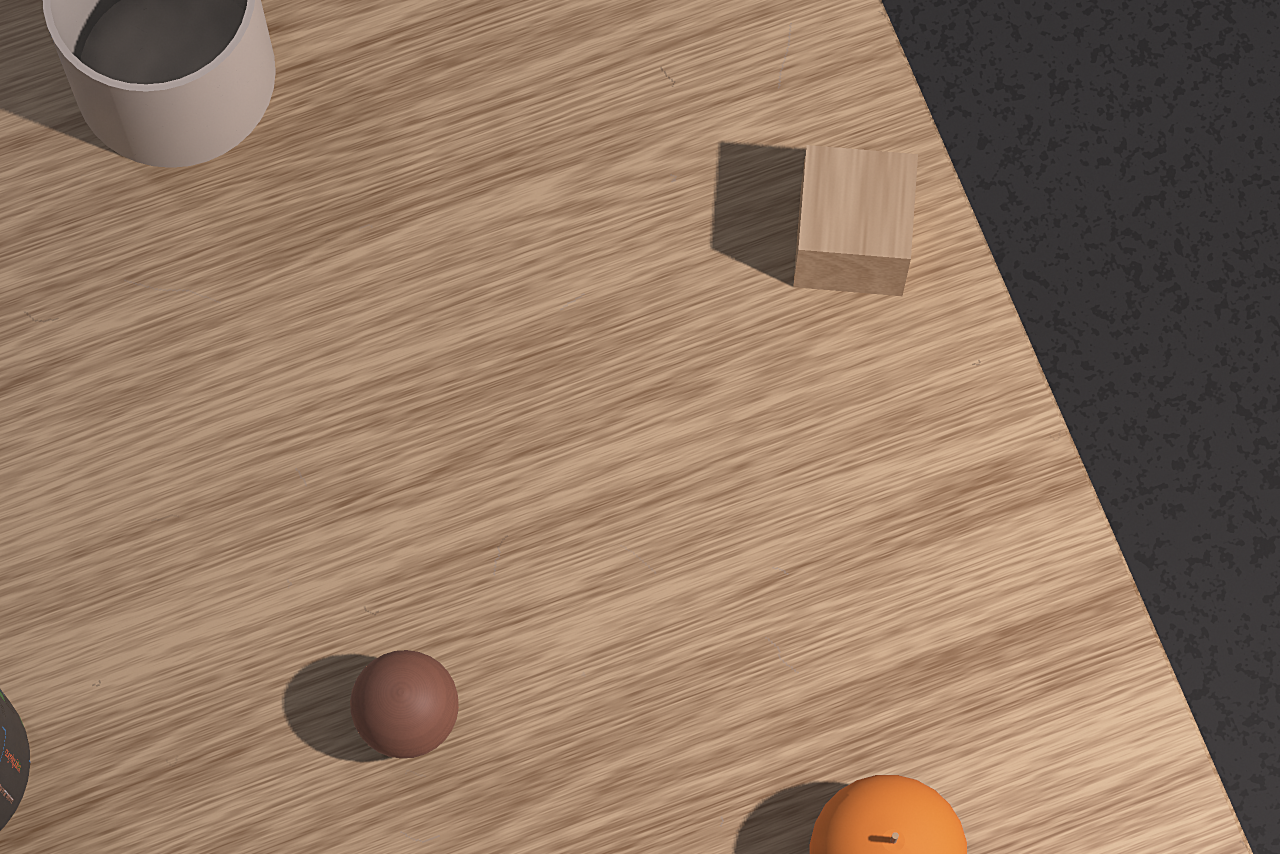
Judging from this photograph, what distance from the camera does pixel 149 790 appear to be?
4.534 ft

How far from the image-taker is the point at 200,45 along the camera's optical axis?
147.1 cm

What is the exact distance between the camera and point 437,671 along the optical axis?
1362mm

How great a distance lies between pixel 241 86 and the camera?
4.658ft

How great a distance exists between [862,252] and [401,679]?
0.824ft

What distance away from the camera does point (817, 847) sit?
52.62 inches

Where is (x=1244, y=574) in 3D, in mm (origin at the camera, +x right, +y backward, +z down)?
(375, -2175, 91)

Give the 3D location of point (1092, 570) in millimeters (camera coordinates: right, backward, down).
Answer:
(182, -1410, 58)

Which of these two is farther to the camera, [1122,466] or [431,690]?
[1122,466]

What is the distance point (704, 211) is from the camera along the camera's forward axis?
4.773 feet

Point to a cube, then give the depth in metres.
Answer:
(855,220), 1.406 metres

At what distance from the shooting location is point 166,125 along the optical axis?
1416 millimetres

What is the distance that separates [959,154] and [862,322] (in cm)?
83.5

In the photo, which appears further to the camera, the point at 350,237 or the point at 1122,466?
the point at 1122,466

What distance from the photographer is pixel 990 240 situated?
2.240 m

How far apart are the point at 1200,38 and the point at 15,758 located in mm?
1176

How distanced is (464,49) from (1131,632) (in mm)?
369

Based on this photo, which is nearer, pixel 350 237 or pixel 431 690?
pixel 431 690
